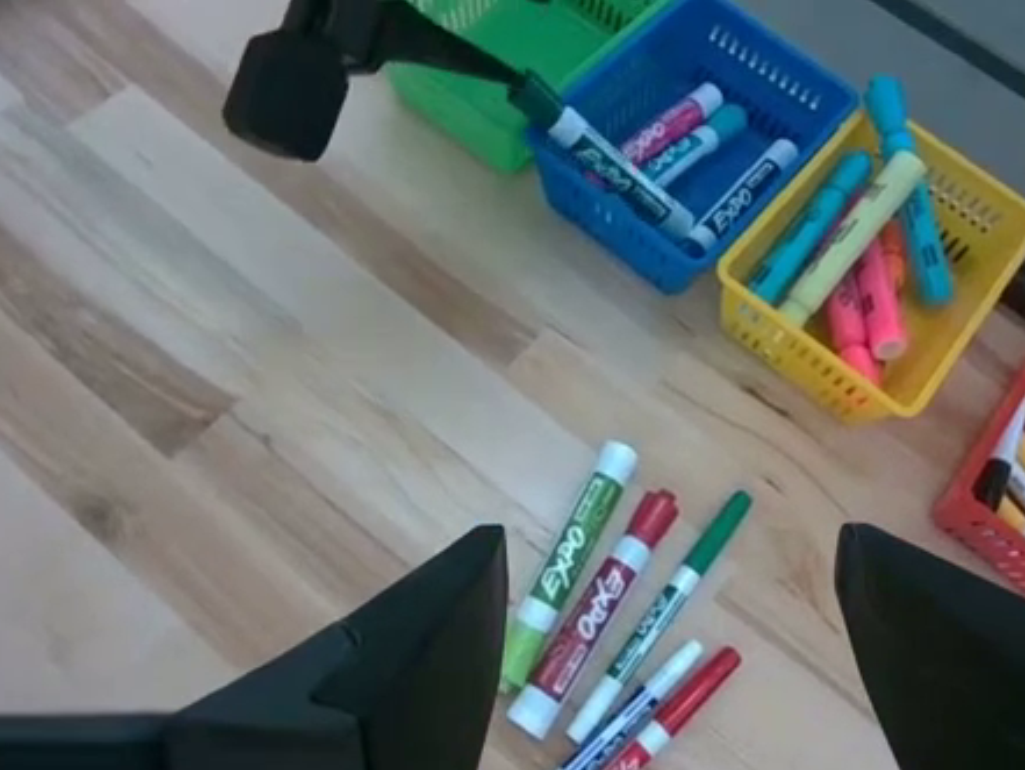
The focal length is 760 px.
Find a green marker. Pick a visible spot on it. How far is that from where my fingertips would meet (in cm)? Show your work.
Where the fingertips would meet: pixel (676, 550), depth ≈ 10.9 cm
Green marker: pixel (705, 552), depth ≈ 35.1 cm
Ahead = object depth - fingertip depth = 35.1 - 10.9 = 24.2 cm
Right of the fingertips ≈ 3.7 cm
Down from the fingertips ≈ 4.2 cm
Distance = √(ahead² + right² + down²) = √(24.2² + 3.7² + 4.2²) = 24.8 cm
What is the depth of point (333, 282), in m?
0.386
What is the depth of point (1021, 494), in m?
0.379
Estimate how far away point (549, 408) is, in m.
0.376
